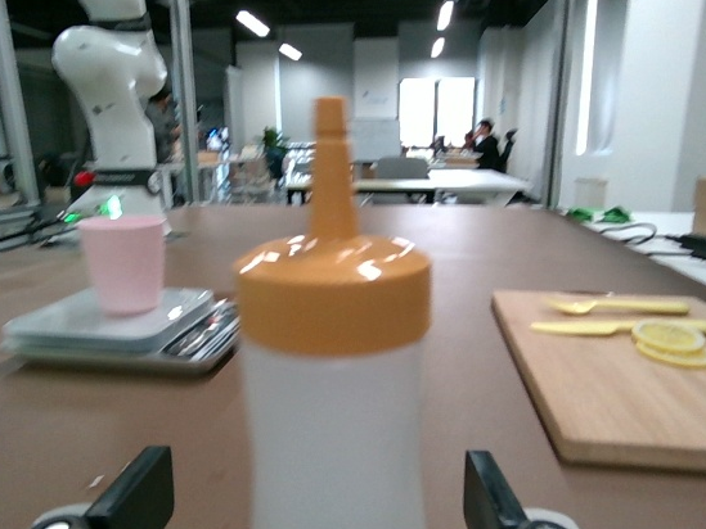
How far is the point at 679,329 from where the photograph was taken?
0.453 m

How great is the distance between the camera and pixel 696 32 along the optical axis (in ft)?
8.257

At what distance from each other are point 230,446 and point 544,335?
30.3 centimetres

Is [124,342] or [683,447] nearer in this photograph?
[683,447]

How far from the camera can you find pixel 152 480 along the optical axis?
0.133 m

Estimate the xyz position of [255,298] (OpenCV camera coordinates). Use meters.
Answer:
(-0.023, 0.008, 0.119)

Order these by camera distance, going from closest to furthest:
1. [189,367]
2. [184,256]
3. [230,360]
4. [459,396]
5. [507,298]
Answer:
[459,396]
[189,367]
[230,360]
[507,298]
[184,256]

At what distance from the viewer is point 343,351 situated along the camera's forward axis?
0.369 feet

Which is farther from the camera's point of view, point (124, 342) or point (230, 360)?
point (230, 360)

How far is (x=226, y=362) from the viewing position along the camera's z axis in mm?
448

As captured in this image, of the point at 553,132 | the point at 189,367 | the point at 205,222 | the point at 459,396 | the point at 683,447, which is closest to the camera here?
the point at 683,447

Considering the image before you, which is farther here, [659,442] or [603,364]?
[603,364]

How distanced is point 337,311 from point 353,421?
1.10 inches

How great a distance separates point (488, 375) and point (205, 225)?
96.3cm

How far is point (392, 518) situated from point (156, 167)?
1027 mm

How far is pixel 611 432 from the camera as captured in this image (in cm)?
30.4

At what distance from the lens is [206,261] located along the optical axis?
2.792ft

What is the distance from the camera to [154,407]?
37.0 cm

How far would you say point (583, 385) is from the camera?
0.367 m

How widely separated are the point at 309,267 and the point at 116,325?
384mm

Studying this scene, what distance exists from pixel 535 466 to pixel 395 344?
23.4cm

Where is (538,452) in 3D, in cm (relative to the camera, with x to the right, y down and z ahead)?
(11.9, 12.1, 31.4)

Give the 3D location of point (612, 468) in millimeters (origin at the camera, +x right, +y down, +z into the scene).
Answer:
(159, 125, 297)
